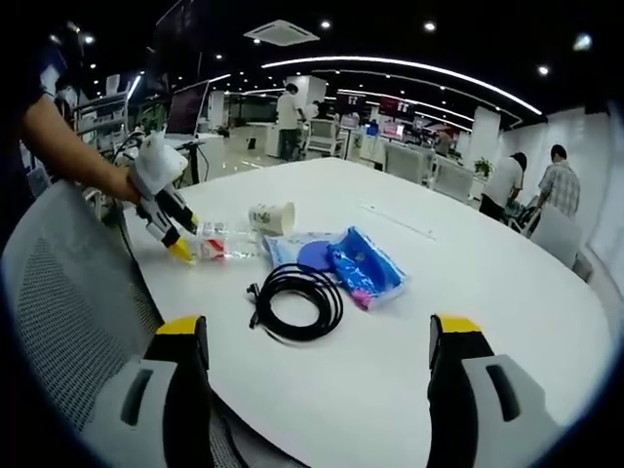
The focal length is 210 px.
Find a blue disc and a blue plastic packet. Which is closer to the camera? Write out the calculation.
Blue disc: pixel (313, 253), depth ≈ 37.4 cm
Blue plastic packet: pixel (365, 270), depth ≈ 33.0 cm
Depths: 33.0 < 37.4
Closer to the camera: blue plastic packet
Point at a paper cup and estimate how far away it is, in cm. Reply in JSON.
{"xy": [271, 218], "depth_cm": 39.9}
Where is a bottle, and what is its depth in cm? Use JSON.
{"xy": [217, 241], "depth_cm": 31.1}
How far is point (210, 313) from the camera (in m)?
0.242
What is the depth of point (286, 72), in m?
4.851
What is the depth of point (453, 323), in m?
0.083
